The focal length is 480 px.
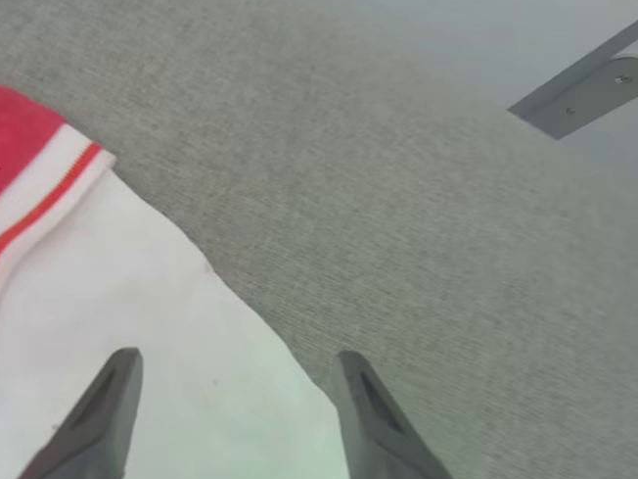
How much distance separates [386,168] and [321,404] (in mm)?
90

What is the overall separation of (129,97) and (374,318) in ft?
0.37

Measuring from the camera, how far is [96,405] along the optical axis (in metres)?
0.08

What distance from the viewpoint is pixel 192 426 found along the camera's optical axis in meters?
0.14

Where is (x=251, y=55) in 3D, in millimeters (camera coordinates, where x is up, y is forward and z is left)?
(67, 180, 25)

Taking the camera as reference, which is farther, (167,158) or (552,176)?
(552,176)

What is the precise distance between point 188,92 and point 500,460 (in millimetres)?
172

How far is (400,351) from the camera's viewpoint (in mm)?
175

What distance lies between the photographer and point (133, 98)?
157 millimetres

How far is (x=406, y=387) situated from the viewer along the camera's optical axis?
0.565 ft

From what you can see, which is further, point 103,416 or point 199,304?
point 199,304

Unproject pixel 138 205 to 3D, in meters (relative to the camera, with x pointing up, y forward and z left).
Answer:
(0.011, 0.145, 0.056)

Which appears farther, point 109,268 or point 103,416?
point 109,268

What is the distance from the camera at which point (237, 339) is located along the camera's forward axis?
0.489ft

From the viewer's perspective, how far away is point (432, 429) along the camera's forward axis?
173mm

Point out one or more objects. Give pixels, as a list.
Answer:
- grey wall bracket (593,85)

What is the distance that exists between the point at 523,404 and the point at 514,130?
0.368 feet

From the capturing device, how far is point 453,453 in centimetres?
17.5
